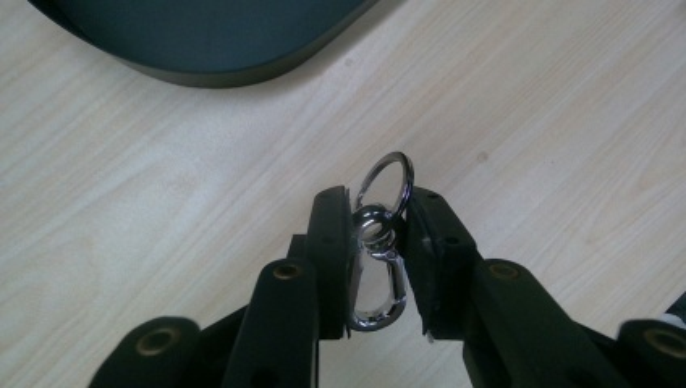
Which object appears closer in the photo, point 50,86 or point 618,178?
point 50,86

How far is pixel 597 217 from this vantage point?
0.201 metres

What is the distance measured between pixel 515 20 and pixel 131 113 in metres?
0.196

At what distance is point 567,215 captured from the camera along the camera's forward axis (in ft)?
0.648

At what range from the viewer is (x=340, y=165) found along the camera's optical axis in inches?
6.91

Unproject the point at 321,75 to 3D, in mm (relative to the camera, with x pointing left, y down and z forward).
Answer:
(11, -58, 170)

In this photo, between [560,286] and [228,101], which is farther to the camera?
[560,286]

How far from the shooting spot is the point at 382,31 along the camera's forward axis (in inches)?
6.81

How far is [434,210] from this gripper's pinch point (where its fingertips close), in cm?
2.7

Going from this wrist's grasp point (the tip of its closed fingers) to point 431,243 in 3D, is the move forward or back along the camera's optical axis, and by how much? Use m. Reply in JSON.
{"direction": "back", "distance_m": 0.031}

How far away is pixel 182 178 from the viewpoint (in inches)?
6.48

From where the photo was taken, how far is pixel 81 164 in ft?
0.516

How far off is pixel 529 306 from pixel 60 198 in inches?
7.40

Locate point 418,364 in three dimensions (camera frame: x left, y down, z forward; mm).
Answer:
(-41, 94, 192)

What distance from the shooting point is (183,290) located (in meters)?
0.169

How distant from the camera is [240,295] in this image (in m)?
0.174

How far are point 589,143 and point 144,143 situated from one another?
0.232 metres

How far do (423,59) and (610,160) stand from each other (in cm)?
12.5

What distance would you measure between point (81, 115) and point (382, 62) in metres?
0.141

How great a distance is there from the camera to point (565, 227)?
198 millimetres

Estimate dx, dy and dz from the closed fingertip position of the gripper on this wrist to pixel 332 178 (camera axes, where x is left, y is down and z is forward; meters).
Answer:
(0.015, -0.015, 0.062)

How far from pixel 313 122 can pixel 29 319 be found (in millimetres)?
159

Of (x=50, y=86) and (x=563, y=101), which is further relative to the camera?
(x=563, y=101)

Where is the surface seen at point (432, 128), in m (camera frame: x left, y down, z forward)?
(-0.046, -0.034, 0.181)

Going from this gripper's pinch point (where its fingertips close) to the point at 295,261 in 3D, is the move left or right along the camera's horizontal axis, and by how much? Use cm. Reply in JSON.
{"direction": "left", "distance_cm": 2.0}
